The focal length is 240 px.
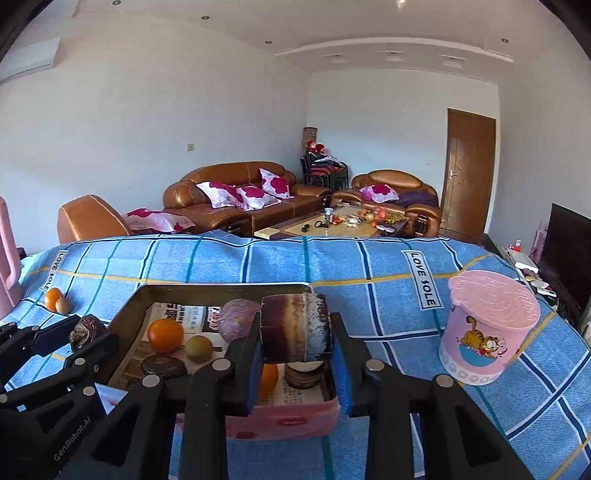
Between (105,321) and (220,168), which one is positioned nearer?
(105,321)

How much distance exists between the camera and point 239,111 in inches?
115.84

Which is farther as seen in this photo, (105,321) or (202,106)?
(202,106)

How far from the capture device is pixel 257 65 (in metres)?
2.96

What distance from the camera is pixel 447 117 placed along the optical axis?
305.6cm

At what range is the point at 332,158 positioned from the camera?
398.9 centimetres

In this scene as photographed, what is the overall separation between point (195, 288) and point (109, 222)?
1042 millimetres

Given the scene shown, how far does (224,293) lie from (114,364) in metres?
0.15

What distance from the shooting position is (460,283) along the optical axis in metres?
0.19

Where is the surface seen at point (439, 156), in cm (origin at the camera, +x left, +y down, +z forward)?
(-244.1, -147.7, 334.1)

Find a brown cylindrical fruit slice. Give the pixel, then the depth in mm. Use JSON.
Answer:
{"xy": [294, 327], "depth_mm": 95}

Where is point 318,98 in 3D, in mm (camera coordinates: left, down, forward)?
(-449, -2802, 4081)

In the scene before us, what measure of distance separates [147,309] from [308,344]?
24.7cm

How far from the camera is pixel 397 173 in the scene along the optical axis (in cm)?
347.7

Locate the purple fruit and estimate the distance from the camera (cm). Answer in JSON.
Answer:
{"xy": [235, 320], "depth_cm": 19.7}

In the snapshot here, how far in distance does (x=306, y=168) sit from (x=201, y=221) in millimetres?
2577

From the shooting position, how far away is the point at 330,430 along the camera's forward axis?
0.13 metres

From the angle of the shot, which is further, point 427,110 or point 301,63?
point 301,63

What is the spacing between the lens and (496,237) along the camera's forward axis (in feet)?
9.03
